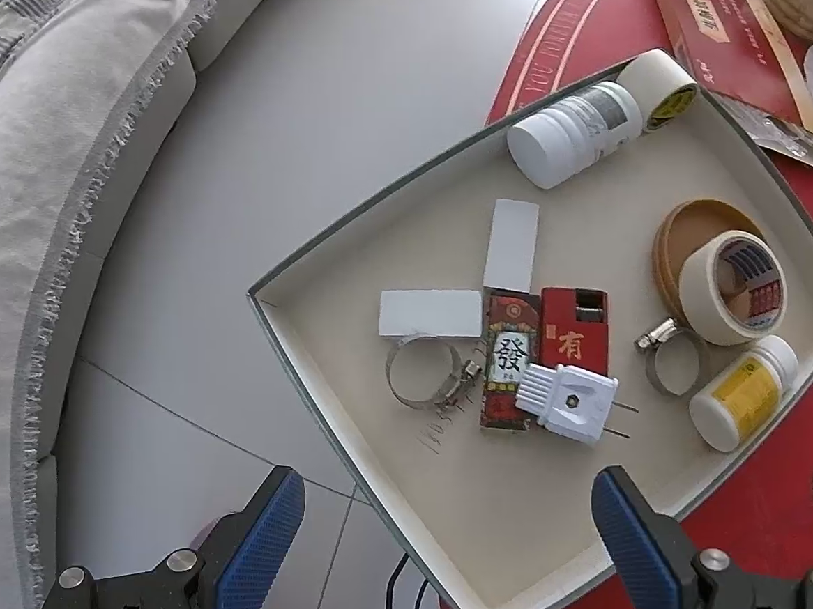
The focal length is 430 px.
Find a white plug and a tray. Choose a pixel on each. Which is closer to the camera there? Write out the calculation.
White plug: pixel (571, 401), depth ≈ 18.2 cm
Tray: pixel (490, 514), depth ≈ 20.5 cm
Compare the depths: 18.2 < 20.5
Closer: white plug
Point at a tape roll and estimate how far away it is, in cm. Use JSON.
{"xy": [730, 284], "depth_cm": 19.7}
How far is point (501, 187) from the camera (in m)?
0.22
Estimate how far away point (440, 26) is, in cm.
73.2
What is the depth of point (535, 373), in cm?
18.3
